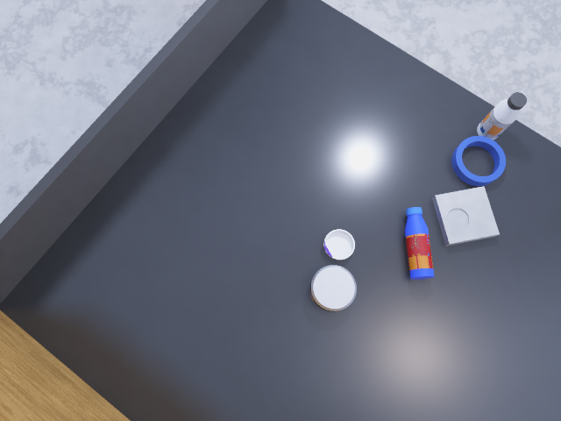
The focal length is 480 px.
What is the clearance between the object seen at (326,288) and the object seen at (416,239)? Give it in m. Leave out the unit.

0.11

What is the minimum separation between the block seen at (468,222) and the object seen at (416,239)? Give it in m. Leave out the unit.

0.03

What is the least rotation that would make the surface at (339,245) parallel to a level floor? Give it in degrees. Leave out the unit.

0

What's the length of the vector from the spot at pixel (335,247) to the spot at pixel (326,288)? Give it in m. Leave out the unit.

0.09

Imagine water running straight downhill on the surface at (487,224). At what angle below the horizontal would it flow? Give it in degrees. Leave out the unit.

0

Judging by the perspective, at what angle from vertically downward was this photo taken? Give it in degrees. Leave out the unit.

16

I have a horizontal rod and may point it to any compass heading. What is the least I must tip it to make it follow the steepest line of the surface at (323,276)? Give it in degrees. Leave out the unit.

1

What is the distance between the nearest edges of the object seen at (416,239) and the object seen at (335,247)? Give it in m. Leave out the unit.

0.10

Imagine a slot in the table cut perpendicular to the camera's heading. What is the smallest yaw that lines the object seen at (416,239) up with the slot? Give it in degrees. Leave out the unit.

87

